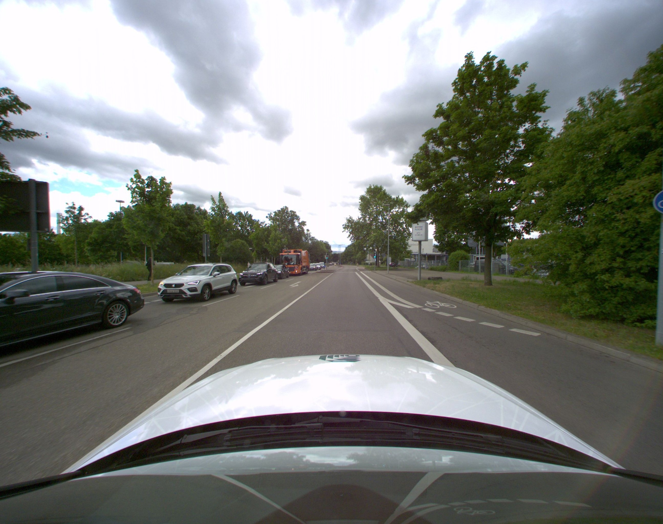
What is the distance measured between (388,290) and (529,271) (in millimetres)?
6855

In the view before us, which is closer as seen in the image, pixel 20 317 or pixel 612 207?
pixel 20 317

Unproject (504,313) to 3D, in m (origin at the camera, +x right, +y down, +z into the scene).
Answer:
(4.43, 1.38, 6.54)

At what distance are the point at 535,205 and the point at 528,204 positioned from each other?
1.06 meters

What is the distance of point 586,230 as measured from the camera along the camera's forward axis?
17.9ft

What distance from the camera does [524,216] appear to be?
26.2 ft

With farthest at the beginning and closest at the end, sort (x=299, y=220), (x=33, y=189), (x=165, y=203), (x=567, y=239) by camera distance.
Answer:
(x=299, y=220), (x=165, y=203), (x=33, y=189), (x=567, y=239)

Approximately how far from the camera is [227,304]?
360 inches

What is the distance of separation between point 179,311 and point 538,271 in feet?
35.7

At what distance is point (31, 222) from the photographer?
8.77 meters

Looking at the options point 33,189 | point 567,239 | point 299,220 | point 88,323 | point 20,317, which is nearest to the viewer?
point 20,317

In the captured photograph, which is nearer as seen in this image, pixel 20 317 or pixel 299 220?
pixel 20 317

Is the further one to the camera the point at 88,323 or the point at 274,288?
the point at 274,288

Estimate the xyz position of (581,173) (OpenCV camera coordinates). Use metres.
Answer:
(5.50, -1.92, 5.56)

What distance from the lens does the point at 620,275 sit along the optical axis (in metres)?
4.94

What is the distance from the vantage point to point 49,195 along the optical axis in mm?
8833

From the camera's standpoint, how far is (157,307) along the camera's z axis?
29.5 feet

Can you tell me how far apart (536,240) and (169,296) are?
1230 centimetres

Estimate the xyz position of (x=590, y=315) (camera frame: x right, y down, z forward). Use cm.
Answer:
(602, 128, 587)

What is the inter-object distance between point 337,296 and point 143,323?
22.4ft

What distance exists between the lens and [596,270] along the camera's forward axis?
523 cm

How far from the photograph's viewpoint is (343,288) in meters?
14.4

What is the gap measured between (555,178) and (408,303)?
5407 millimetres
